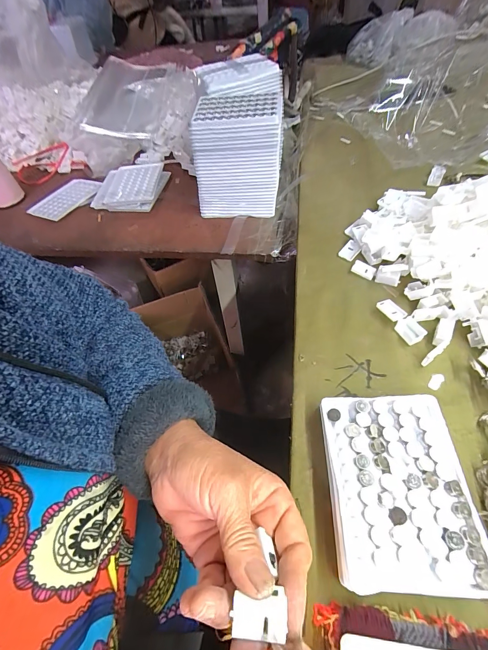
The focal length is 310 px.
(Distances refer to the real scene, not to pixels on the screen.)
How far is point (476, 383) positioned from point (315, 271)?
0.201 metres

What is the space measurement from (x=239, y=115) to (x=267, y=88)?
0.293 feet

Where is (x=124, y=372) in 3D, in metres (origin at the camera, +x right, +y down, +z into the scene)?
(-0.106, 0.042, 0.278)

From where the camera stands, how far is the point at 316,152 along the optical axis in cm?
56.6

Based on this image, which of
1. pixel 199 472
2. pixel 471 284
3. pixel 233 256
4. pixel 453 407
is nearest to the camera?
pixel 199 472

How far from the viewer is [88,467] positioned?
0.697 feet

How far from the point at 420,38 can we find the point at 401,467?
3.295ft

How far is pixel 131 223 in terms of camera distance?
22.34 inches

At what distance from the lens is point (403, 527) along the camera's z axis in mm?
212

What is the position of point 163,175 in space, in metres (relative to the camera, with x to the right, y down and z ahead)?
(-0.162, -0.301, 0.633)

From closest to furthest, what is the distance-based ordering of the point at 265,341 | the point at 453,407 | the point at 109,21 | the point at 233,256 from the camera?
the point at 453,407 → the point at 233,256 → the point at 265,341 → the point at 109,21

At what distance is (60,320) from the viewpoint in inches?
10.67

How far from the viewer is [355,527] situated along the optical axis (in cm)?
21.6

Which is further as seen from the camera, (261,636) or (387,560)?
(387,560)

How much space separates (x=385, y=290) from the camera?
14.22 inches

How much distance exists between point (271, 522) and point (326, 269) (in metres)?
0.282

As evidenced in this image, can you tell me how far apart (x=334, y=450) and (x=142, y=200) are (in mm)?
515

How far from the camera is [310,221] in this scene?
44.8 cm

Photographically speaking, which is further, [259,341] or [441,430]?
[259,341]

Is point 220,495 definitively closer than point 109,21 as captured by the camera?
Yes

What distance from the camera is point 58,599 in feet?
0.604

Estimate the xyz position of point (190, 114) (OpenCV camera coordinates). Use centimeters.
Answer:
(-11.8, -46.2, 69.0)

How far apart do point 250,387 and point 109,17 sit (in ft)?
5.746
